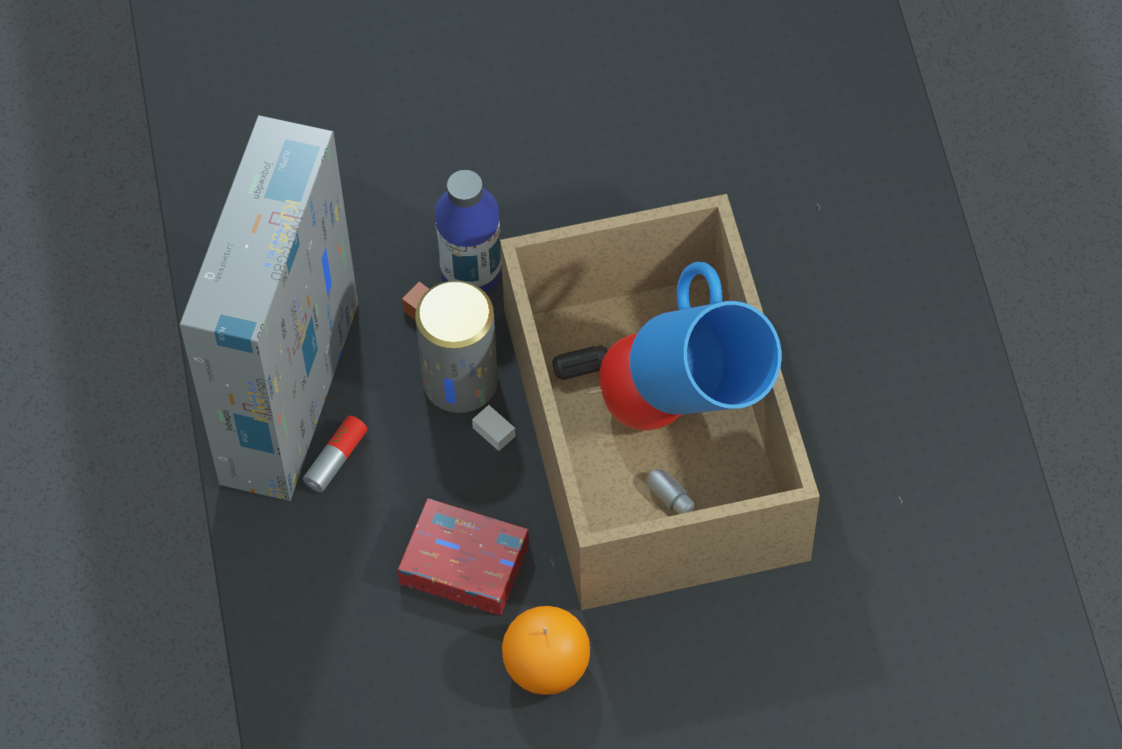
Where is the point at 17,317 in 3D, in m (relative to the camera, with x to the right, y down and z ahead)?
(-0.673, -0.070, 3.674)

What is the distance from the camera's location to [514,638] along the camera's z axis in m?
2.424

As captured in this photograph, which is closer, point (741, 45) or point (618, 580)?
point (618, 580)

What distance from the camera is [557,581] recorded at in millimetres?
2512

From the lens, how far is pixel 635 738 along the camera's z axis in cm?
244.2

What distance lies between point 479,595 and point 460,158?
456mm

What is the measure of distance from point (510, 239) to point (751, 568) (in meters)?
0.347

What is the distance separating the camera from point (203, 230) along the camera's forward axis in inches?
105.86

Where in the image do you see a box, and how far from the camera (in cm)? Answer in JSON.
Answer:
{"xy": [464, 556], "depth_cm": 249.3}

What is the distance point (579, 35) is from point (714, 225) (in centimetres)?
30.6

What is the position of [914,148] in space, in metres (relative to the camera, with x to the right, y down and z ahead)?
(0.324, -0.207, 2.721)

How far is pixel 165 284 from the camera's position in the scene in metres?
3.695

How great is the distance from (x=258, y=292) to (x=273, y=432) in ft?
0.518

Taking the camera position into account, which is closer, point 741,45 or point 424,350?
point 424,350

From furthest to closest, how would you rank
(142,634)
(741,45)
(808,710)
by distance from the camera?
1. (142,634)
2. (741,45)
3. (808,710)

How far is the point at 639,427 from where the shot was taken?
2.541 m

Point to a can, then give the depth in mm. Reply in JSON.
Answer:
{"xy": [457, 346], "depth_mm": 2489}

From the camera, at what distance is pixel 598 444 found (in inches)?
101.29

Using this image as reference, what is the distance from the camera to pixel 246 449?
248.6 cm
